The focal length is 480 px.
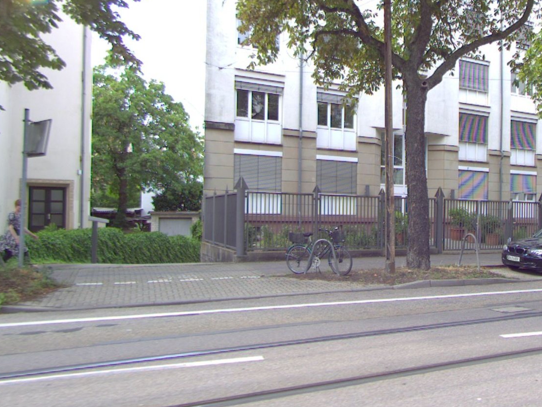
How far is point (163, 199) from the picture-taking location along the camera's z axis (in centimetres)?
3951

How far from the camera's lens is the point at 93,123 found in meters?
35.4

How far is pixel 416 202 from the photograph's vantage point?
1184 cm

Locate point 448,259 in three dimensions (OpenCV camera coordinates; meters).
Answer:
(5.30, 1.62, 13.84)

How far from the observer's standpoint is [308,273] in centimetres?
1161

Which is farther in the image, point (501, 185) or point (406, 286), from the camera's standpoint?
point (501, 185)

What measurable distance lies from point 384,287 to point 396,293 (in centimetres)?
92

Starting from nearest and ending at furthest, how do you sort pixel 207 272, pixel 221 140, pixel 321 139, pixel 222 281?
1. pixel 222 281
2. pixel 207 272
3. pixel 221 140
4. pixel 321 139

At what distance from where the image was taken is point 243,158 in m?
21.0

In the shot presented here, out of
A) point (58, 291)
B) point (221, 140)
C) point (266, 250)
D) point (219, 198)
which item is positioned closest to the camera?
point (58, 291)

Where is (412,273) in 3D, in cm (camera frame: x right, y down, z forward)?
(336, 160, 1111)

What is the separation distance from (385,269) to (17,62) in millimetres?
9592

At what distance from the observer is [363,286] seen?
9966mm

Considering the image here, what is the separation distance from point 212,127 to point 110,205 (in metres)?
29.7

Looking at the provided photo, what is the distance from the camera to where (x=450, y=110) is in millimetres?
24424

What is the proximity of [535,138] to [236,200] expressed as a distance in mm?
20558

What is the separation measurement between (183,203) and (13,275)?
32.1 metres

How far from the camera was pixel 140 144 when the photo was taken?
121ft

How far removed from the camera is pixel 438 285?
1014cm

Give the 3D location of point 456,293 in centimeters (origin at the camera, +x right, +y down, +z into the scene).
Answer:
(353, 164, 880)

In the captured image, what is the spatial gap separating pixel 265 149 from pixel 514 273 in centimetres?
1198

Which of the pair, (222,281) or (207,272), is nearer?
(222,281)

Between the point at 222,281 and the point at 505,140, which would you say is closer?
the point at 222,281
